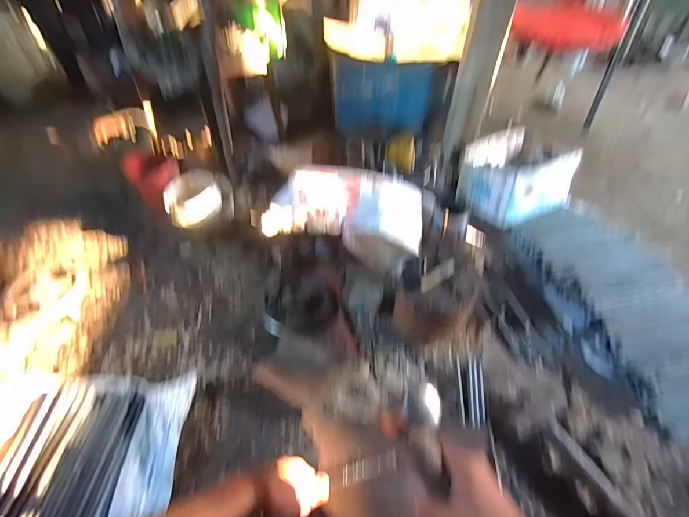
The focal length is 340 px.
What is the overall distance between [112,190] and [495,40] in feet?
4.602

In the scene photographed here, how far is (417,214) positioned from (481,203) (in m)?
0.284

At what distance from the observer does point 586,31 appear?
1.397 m

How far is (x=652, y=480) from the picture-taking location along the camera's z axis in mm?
676

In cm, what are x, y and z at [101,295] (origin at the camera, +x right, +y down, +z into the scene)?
(-72.3, 11.0, 100.5)

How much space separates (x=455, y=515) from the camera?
33.9 centimetres

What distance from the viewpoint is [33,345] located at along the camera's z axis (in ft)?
2.889

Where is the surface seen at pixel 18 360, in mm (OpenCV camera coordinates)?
(-811, 253, 840)

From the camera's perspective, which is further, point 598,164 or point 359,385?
point 598,164

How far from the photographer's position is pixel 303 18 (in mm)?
1568

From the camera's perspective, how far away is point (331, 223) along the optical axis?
37.75 inches

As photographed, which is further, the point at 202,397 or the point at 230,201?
the point at 230,201

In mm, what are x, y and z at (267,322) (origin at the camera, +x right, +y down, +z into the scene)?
(-216, 178, 941)

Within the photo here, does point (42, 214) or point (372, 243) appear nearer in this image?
point (372, 243)

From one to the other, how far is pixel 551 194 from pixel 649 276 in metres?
0.376

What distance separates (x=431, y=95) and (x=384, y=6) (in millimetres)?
358

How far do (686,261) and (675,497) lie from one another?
786 mm

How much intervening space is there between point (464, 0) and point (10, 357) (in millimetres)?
1709

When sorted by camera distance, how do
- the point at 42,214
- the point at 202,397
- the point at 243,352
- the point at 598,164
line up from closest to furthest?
1. the point at 202,397
2. the point at 243,352
3. the point at 42,214
4. the point at 598,164

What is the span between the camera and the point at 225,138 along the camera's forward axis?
114.4cm

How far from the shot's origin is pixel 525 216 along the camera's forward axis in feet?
3.805

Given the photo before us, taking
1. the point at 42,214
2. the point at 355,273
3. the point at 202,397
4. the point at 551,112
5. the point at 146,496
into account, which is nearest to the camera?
the point at 146,496

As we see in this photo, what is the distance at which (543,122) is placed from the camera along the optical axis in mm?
1744
